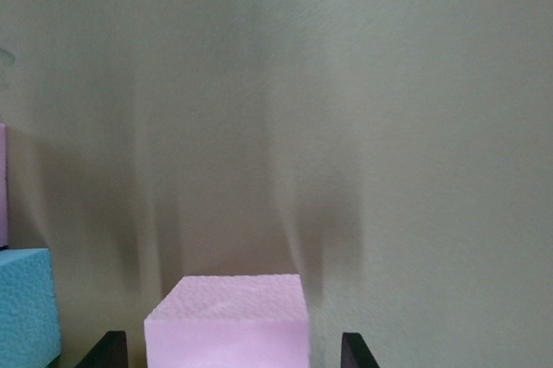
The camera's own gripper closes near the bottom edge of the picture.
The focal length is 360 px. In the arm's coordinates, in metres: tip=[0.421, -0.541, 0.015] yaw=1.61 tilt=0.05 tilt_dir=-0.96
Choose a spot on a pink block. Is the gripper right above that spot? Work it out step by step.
Pink block: at (228, 355)
Spot straight below the gripper: (234, 352)
Gap right in the image ≈ 0.002 m
Gap up in the image ≈ 0.015 m
Image right, in the arm's axes = (cos(yaw), sin(yaw)) = (cos(1.61), sin(1.61)) = (-0.039, 0.999)
Image up, in the arm's axes = (-sin(yaw), cos(yaw)) = (-0.999, -0.039)
Move = gap right · image right + gap up · image up = 0.002 · (-0.039, 0.999) + 0.015 · (-0.999, -0.039) = (-0.015, 0.001) m
Target = tip + move = (0.421, -0.541) + (-0.015, 0.001) = (0.406, -0.540) m
Length of the move = √((-0.015)² + 0.001²) = 0.015 m
Lined up (within 0.02 m)? 0.015 < 0.02, so yes
